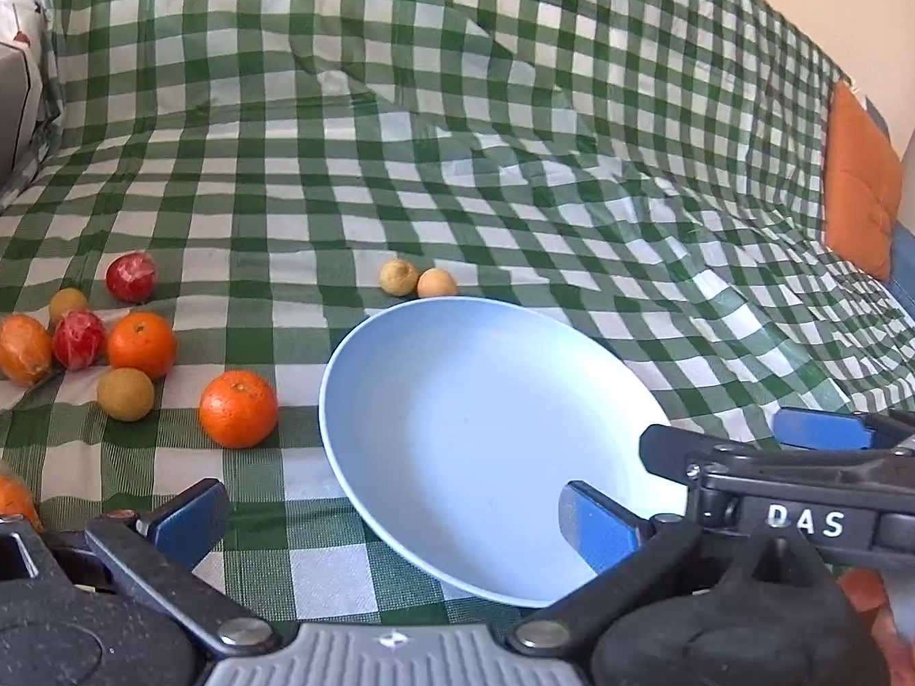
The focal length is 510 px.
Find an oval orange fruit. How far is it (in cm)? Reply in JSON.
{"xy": [237, 407], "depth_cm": 22.3}
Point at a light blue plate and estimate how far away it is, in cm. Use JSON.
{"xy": [461, 411], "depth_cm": 28.0}
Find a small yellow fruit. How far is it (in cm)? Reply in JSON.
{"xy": [124, 392], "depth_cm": 21.9}
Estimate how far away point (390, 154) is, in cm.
50.8
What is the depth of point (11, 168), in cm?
35.5
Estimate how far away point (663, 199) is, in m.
0.589
